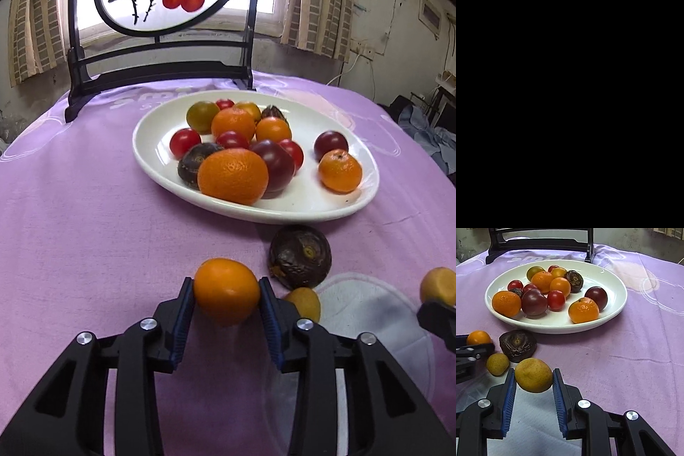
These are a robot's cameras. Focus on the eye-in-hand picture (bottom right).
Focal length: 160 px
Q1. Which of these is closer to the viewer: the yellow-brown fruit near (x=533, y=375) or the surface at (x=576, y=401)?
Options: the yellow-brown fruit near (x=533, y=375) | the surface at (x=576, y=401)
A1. the surface at (x=576, y=401)

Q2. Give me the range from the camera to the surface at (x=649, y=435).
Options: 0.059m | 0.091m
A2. 0.059m

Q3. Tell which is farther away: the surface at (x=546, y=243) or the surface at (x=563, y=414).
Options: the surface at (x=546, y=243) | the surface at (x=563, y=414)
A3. the surface at (x=546, y=243)

